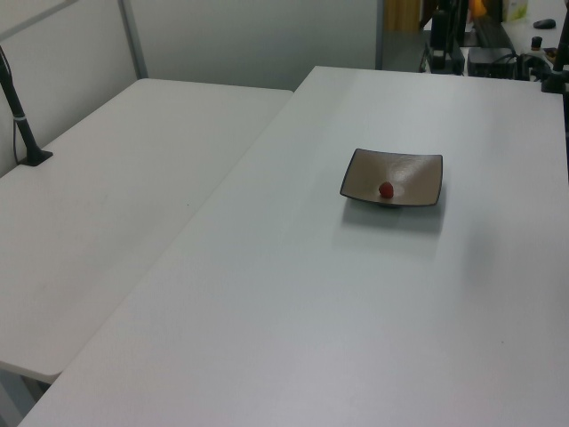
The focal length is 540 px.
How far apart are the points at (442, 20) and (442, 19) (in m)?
0.003
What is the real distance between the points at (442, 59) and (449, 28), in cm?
5.1
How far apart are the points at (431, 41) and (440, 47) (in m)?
0.018
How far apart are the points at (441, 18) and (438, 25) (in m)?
0.012
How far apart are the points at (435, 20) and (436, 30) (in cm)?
1.7
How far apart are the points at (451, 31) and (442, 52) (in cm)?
3.6
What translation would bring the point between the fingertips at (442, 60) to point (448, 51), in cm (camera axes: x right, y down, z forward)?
2.0, -2.7, 2.8
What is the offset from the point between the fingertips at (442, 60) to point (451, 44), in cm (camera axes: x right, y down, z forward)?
2.2, -3.7, 1.9
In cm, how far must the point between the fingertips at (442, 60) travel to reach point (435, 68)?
5.0
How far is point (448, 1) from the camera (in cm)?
91.4
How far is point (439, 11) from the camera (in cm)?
92.6
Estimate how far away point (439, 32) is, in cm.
91.4
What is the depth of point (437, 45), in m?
0.925
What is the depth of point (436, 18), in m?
0.906
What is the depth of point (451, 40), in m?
1.025
